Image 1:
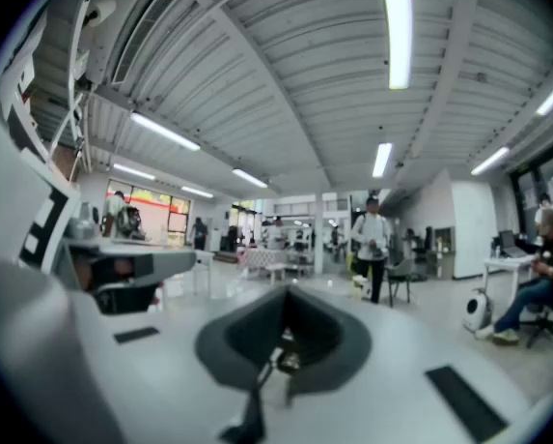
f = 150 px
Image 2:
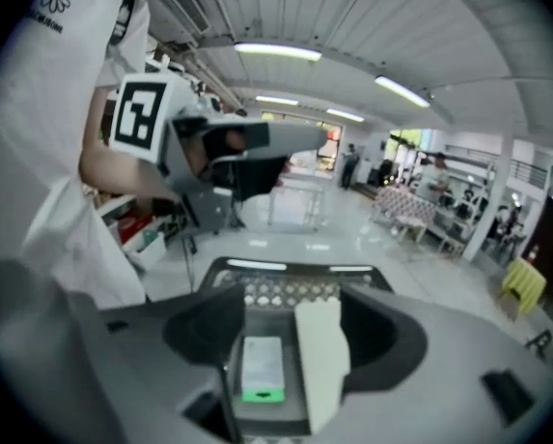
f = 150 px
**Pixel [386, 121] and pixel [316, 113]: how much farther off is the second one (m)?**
around 1.65 metres

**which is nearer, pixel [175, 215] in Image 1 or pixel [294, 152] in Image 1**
pixel [294, 152] in Image 1

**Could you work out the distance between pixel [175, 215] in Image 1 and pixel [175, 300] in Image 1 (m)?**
around 4.94 metres

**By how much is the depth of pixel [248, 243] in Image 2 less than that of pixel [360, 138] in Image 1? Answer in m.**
0.37 metres

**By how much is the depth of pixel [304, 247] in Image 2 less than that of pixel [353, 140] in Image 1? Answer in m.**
0.44 metres

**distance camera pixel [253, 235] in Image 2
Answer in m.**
around 1.92 metres

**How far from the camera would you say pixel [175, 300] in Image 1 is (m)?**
around 2.03 metres

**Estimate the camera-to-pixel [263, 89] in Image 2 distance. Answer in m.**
around 3.11 metres

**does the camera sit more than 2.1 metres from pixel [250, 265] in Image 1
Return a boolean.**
true

